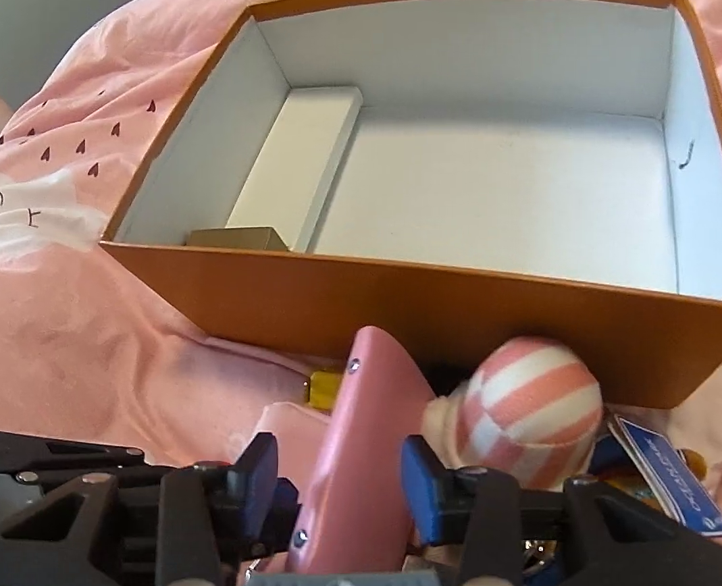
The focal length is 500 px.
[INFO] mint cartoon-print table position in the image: mint cartoon-print table not found
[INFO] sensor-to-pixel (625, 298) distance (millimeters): 150
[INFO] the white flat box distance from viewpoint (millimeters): 349
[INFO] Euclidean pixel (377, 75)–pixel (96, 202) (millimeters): 249
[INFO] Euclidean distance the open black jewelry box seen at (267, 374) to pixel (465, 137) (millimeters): no open black jewelry box in this image
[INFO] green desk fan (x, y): not found
